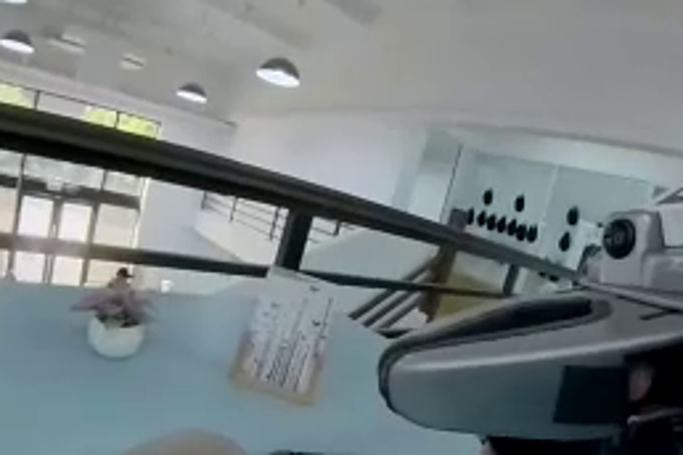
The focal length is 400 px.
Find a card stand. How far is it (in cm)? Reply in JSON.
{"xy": [295, 339], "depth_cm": 46.4}
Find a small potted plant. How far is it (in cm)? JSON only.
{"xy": [117, 326], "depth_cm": 40.2}
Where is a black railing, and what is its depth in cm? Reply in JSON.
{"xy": [107, 149], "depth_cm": 65.1}
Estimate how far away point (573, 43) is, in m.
3.101
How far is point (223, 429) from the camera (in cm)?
36.1
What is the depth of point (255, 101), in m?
6.463
